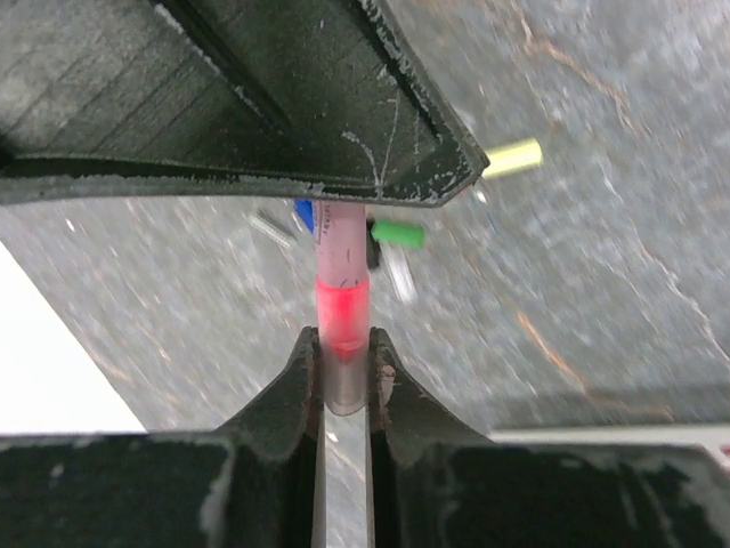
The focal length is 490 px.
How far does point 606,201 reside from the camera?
0.832 feet

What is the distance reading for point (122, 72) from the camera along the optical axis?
69 millimetres

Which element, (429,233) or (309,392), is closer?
(309,392)

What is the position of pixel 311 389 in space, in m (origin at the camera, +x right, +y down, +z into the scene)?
(-0.011, 0.023, 0.098)

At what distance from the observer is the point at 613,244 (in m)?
0.264

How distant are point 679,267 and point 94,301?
20.90 inches

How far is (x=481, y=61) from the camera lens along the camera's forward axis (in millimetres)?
245

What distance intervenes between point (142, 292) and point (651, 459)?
0.503 metres

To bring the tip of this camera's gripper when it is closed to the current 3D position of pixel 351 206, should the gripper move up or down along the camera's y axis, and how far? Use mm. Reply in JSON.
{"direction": "up", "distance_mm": 33}

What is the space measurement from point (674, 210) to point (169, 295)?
0.404 metres

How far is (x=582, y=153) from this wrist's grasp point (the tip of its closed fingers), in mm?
169

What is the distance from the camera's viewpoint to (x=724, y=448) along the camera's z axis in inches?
10.67

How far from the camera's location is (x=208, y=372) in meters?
0.500

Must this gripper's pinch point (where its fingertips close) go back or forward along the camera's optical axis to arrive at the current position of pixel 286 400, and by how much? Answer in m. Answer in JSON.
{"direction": "back", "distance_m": 0.059}

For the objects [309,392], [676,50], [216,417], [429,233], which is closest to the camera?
[309,392]

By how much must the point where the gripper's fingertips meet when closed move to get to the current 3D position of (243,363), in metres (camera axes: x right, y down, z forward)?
(-0.111, 0.066, 0.316)

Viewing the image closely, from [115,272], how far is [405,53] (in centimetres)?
47.4

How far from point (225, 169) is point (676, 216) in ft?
0.788

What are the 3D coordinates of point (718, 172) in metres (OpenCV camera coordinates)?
(0.161, -0.046, 0.227)

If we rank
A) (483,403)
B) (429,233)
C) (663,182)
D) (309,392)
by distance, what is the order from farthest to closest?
(483,403) → (429,233) → (663,182) → (309,392)

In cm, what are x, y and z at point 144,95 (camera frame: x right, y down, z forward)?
(-3.2, -2.6, 7.1)

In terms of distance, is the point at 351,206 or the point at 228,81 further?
the point at 351,206

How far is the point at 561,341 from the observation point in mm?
307

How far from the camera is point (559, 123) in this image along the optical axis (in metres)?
0.244

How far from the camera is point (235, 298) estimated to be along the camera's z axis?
41.9 centimetres

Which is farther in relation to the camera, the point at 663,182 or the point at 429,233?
the point at 429,233

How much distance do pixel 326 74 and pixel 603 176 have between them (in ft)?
0.694
